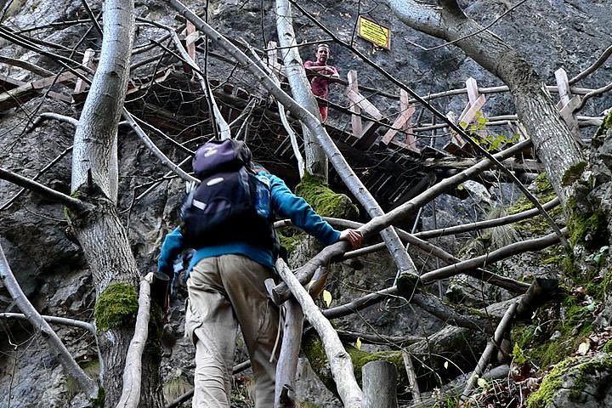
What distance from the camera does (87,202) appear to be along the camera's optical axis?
462cm

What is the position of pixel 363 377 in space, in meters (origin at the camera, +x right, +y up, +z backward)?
(0.18, -0.54, -2.24)

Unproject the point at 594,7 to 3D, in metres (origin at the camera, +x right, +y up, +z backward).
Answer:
(6.90, 4.70, -17.11)

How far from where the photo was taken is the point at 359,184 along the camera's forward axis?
5.20 meters

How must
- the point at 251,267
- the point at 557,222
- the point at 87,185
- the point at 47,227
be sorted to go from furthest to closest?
1. the point at 47,227
2. the point at 557,222
3. the point at 87,185
4. the point at 251,267

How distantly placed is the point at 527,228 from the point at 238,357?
12.1 feet

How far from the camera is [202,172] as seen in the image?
388cm

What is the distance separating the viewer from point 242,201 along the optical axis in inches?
145

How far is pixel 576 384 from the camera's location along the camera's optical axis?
10.6 feet

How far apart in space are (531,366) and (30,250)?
713cm

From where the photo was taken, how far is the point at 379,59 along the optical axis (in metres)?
14.7

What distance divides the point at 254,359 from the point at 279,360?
0.40 m

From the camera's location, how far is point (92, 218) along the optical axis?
458cm

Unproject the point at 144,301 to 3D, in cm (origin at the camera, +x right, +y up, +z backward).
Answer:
(-91, -55, -406)

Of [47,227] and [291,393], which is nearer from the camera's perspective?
[291,393]

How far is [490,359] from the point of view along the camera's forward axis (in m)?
4.87

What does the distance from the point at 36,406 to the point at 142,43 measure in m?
6.70

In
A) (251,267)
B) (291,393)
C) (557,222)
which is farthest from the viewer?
(557,222)

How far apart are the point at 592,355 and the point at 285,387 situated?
1.49 meters

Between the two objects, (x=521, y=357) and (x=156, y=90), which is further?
(x=156, y=90)

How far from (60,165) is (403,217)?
7.44m

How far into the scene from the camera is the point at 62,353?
15.5ft

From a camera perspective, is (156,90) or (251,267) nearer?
(251,267)
